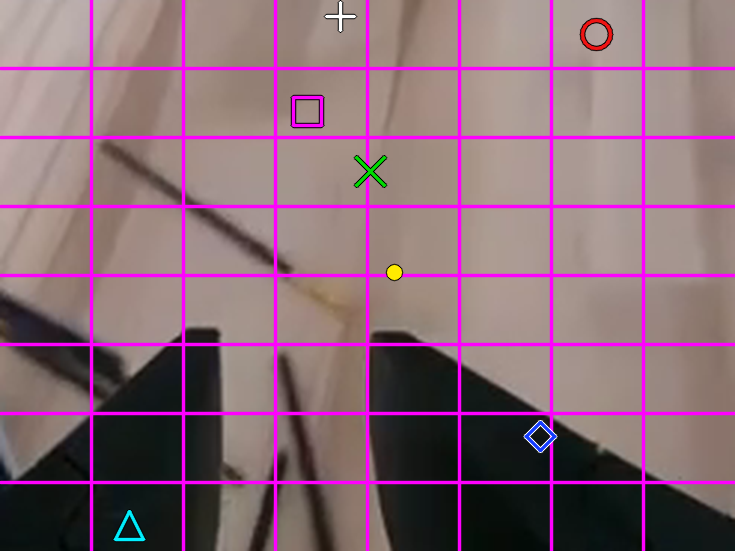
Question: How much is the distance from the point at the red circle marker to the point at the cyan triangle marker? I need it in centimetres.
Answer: Close to 46.3 centimeters.

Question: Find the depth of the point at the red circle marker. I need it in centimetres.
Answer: 48.8 centimeters, roughly.

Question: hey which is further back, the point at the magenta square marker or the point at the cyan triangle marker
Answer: It's the point at the magenta square marker.

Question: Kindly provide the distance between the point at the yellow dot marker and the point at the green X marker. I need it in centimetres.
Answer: approx 5.9 centimeters

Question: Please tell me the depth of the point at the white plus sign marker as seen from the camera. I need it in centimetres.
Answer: 51.3 centimeters, roughly.

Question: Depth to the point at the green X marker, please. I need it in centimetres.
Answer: Its depth is about 44.2 centimeters.

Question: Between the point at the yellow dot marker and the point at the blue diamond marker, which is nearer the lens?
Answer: The point at the blue diamond marker is the nearer one.

